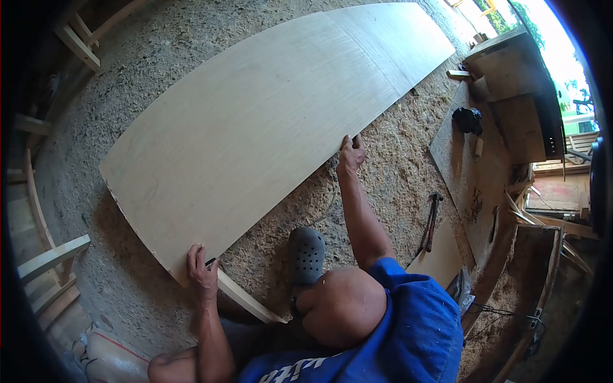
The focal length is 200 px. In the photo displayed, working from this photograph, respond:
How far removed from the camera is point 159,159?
16.63 inches

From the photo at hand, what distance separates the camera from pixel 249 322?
20.98 inches

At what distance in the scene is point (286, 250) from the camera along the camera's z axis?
2.040 ft

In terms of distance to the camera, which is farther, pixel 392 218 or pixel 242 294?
pixel 392 218

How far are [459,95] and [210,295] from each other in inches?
65.02

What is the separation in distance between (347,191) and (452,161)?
790 millimetres

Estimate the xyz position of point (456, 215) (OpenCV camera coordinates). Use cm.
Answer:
(85.9, 15.6, 87.0)

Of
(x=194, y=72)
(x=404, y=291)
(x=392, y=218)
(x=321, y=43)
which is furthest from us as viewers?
(x=392, y=218)

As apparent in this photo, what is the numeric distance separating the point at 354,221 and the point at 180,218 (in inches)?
18.01

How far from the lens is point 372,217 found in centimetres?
43.9

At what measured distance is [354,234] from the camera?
452 millimetres

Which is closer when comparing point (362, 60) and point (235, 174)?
point (235, 174)

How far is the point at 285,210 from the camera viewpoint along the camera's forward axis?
617mm

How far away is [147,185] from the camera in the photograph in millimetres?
410

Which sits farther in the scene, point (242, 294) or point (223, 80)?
point (242, 294)

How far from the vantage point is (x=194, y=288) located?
1.285ft

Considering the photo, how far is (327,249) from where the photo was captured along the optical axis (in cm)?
65.6

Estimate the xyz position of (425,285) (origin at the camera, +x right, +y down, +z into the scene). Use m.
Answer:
(0.162, 0.132, 0.207)

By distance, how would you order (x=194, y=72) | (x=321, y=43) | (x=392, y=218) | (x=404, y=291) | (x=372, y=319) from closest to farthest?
(x=372, y=319), (x=404, y=291), (x=194, y=72), (x=321, y=43), (x=392, y=218)

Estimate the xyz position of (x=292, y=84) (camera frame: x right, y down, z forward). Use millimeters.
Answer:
(-43, -313, 527)

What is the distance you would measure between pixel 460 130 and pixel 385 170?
0.68m

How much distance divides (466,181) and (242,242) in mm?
1231

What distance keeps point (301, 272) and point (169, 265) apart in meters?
0.40
